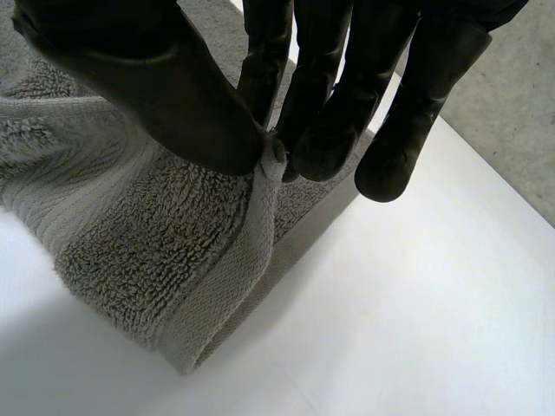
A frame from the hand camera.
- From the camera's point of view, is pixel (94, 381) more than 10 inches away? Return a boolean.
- False
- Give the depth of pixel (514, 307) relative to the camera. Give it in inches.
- 12.4 inches
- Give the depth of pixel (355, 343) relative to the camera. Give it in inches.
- 8.2 inches
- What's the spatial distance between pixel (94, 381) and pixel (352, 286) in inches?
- 6.2 inches
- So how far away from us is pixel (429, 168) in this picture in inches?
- 17.1 inches
